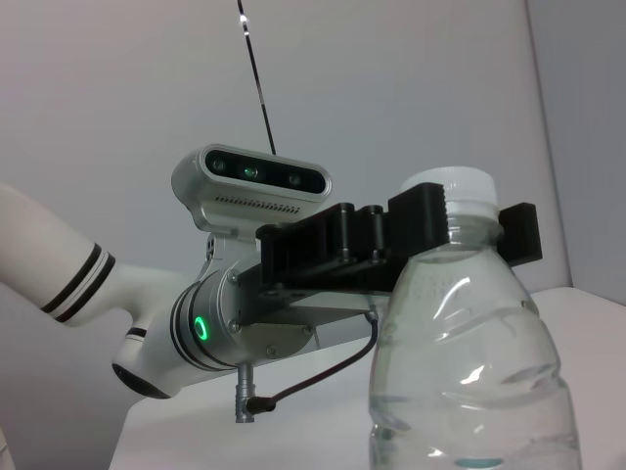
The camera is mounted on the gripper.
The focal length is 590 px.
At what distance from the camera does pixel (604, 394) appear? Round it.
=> 52 cm
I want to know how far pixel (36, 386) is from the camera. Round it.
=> 72 cm
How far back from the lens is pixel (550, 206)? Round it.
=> 78 cm
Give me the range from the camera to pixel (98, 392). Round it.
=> 73 cm
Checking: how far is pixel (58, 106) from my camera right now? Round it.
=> 68 cm
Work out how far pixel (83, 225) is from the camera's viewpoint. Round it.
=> 71 cm
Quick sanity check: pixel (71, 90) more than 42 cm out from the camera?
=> yes
